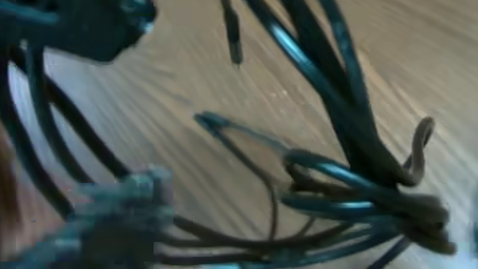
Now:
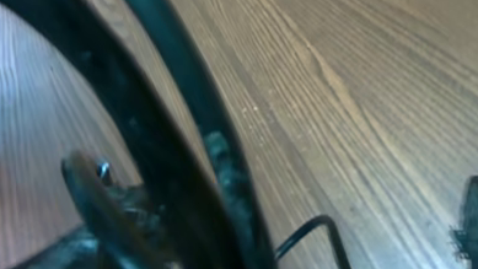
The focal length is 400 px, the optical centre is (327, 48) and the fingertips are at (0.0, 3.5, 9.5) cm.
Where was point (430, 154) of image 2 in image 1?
[461, 116]
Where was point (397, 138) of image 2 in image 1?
[427, 105]
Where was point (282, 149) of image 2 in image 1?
[316, 129]
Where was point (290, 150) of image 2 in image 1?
[325, 130]
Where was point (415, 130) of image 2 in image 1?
[444, 96]
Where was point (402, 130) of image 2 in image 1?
[431, 97]
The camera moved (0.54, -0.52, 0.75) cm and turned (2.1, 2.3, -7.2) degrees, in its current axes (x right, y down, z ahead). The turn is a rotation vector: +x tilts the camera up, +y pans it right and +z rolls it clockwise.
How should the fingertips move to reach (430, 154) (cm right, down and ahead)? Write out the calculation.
Match in image 1: (461, 116)
Lens distortion: small
Corrected for the turn = (461, 116) rotated by (-2.1, -2.3, 7.2) degrees = (434, 145)
Shift in y = 145 - 154 = -9 px, too small to triangulate
Estimated depth ≈ 33.4 cm
Right of the camera = (x - centre x) × depth / focal length = (430 - 327) × 33.4 / 400 = 8.6 cm
Down from the camera = (y - centre y) × depth / focal length = (154 - 48) × 33.4 / 400 = 8.9 cm
Offset = (right, down, depth) - fingertips = (8.6, 8.9, 33.4) - (0.0, 3.5, 9.5) = (8.6, 5.4, 23.9) cm
Between the fingers? no
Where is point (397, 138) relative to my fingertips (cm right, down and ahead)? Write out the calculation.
Match in image 1: (427, 105)
Lens distortion: small
Corrected for the turn = (427, 105) rotated by (-2.1, -2.3, 7.2) degrees = (402, 131)
Shift in y = 131 - 138 = -7 px, too small to triangulate
Estimated depth ≈ 34.7 cm
Right of the camera = (x - centre x) × depth / focal length = (397 - 327) × 34.7 / 400 = 6.1 cm
Down from the camera = (y - centre y) × depth / focal length = (138 - 48) × 34.7 / 400 = 7.8 cm
Offset = (right, down, depth) - fingertips = (6.1, 7.8, 34.7) - (0.0, 3.5, 9.5) = (6.1, 4.3, 25.2) cm
Between the fingers? no
